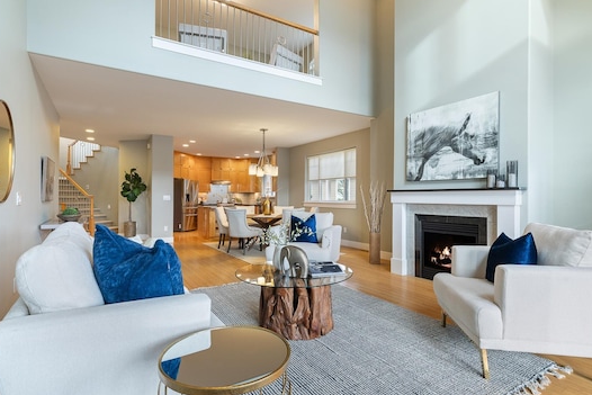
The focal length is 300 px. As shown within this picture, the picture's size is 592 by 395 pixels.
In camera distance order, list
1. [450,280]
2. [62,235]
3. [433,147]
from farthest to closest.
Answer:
[433,147] > [450,280] > [62,235]

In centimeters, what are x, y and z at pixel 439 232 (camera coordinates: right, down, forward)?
(199, 49, 427)

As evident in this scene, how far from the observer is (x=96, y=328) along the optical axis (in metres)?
1.14

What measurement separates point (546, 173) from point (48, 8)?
231 inches

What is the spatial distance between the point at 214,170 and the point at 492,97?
373 inches

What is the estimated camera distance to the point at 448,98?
161 inches

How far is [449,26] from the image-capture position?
161 inches

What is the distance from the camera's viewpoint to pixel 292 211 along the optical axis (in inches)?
213

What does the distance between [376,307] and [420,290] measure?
3.12ft

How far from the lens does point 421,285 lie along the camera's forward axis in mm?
4011

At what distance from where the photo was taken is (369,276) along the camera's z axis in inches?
175

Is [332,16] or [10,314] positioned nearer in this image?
[10,314]

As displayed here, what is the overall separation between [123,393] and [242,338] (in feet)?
1.67

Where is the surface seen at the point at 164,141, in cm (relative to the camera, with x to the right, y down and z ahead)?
(-316, -134, 726)

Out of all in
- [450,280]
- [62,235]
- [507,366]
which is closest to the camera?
[62,235]

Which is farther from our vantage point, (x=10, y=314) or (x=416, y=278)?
(x=416, y=278)

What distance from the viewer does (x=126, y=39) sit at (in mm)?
3659

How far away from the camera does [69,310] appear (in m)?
1.20

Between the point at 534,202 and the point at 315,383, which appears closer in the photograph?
the point at 315,383

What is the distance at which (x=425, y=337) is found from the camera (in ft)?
8.06

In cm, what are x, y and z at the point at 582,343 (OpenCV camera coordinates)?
(171, 87, 183)

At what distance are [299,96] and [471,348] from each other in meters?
3.99

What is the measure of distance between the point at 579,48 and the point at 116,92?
19.2ft
